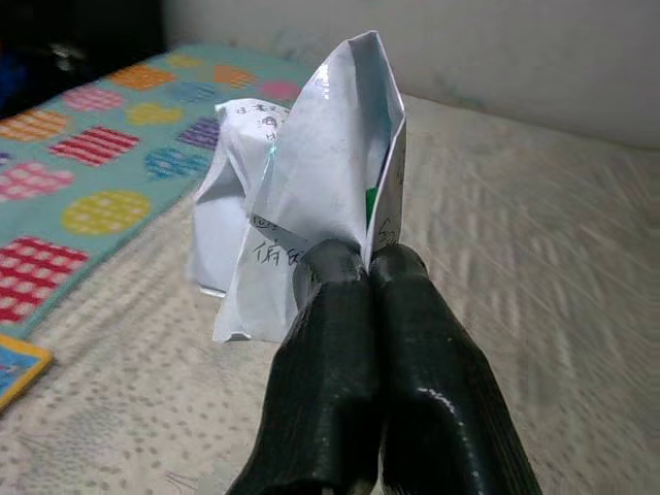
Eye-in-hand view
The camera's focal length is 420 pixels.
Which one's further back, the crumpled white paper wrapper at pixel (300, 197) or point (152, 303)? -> point (152, 303)
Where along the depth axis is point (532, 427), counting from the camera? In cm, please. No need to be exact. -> 48 cm
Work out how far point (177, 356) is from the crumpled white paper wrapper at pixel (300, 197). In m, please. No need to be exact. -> 0.45 m
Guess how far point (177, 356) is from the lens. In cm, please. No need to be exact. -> 50 cm
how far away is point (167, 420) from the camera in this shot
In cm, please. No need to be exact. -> 44 cm
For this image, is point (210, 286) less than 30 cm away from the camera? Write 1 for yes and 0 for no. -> 1
